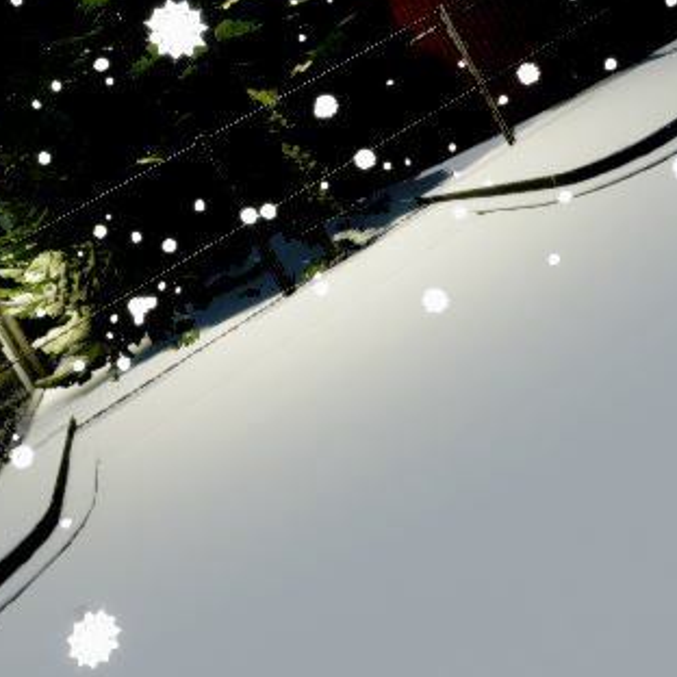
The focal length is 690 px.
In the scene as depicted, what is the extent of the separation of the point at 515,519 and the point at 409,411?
191 cm

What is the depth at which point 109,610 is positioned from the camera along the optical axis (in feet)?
17.9

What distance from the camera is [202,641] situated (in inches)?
177

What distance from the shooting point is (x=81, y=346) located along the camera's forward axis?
1425 centimetres

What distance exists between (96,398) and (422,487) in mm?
9397

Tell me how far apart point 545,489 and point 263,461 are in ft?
9.82

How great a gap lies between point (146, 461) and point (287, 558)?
391 cm

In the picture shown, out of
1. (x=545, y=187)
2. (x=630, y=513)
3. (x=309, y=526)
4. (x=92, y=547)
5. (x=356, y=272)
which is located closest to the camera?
(x=630, y=513)

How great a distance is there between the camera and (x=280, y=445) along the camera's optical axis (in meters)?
6.56

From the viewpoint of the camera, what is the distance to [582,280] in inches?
250

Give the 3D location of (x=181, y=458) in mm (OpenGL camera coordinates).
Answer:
(-1719, -1229, -7667)

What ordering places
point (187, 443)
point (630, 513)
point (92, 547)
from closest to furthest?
1. point (630, 513)
2. point (92, 547)
3. point (187, 443)

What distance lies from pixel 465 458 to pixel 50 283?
41.8 ft

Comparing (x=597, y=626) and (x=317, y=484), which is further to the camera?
(x=317, y=484)

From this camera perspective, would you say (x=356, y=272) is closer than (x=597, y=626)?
No

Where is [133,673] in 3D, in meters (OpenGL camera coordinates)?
(-1.27, -1.98, -4.56)

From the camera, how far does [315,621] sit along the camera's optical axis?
4103 millimetres

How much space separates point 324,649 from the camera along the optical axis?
3.87m

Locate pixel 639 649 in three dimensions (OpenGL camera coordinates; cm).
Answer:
(111, -113, -298)

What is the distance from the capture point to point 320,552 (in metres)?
4.69

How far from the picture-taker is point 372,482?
5.14 metres

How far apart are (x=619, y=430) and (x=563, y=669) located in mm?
1544

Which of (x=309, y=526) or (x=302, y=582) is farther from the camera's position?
(x=309, y=526)
